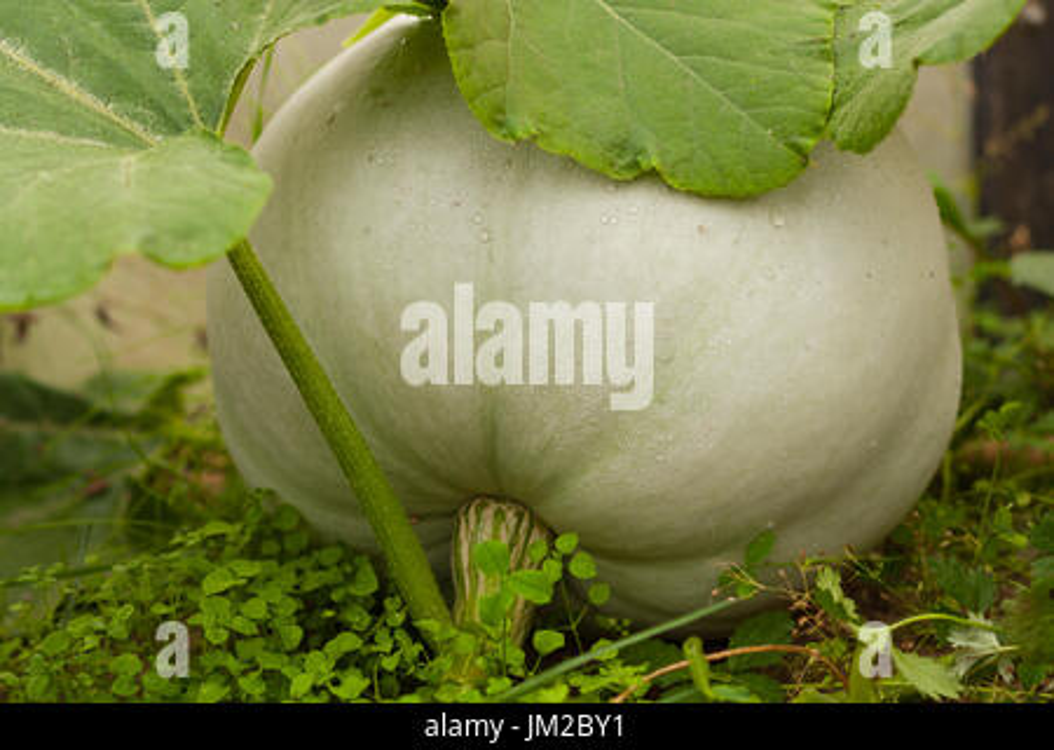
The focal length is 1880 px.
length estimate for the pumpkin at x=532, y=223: 373 millimeters
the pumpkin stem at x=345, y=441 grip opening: 15 millimeters
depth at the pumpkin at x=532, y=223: 915 millimeters
